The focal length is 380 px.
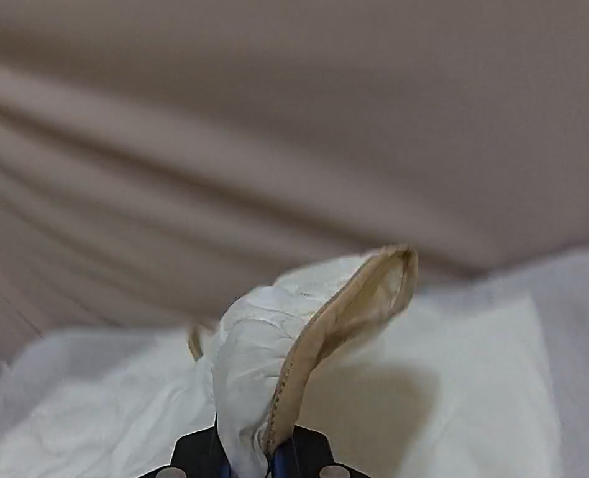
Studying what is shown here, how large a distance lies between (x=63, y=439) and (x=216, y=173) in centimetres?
31.7

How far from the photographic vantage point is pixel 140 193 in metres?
0.294

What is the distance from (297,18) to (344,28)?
0.033 meters

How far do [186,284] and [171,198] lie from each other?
0.287ft

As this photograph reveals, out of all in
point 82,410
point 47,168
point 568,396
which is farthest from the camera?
point 82,410

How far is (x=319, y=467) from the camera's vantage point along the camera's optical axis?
0.247ft

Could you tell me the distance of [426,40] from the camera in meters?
0.244

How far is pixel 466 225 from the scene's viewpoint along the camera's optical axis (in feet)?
1.018

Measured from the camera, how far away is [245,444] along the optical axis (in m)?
0.083

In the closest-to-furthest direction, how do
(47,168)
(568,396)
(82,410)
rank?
(568,396), (47,168), (82,410)

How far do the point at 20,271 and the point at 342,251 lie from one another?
0.332 m

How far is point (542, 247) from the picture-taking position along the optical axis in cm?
32.1

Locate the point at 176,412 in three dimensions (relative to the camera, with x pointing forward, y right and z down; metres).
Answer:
(0.300, -0.102, 0.150)

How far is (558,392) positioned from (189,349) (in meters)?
0.346

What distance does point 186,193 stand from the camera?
297 mm

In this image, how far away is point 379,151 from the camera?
0.282m

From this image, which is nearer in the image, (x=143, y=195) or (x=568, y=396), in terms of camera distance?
(x=568, y=396)

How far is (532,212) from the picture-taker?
0.301 m

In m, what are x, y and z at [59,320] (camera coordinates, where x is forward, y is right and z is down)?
(0.374, -0.268, 0.085)

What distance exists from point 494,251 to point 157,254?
0.306 m

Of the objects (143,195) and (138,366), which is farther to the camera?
(138,366)

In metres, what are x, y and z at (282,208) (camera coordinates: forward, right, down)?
(0.304, -0.009, -0.024)
